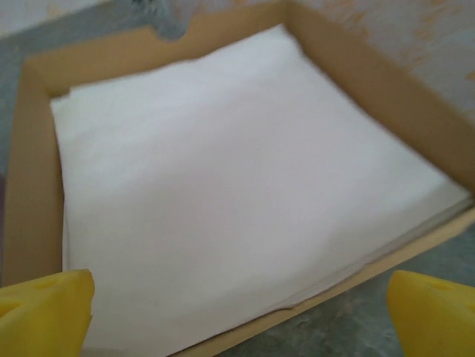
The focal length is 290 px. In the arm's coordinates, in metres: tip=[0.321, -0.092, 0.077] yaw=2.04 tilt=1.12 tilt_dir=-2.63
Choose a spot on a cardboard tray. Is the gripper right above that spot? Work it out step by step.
Cardboard tray: at (33, 171)
Spot straight below the gripper: (250, 318)
Error right in the picture ≈ -0.114 m
Error up in the picture ≈ 0.068 m
Picture right, in the arm's axes = (cos(yaw), sin(yaw)) = (cos(2.04), sin(2.04)) = (-0.452, 0.892)
Picture up, in the arm's axes = (-sin(yaw), cos(yaw)) = (-0.892, -0.452)
Move = error right × picture right + error up × picture up = -0.114 × (-0.452, 0.892) + 0.068 × (-0.892, -0.452) = (-0.009, -0.132) m
Target = tip + move = (0.321, -0.092) + (-0.009, -0.132) = (0.312, -0.224) m
Length of the move = √((-0.009)² + (-0.132)²) = 0.132 m
Lined up (within 0.02 m)? 0.132 ≥ 0.02, so no
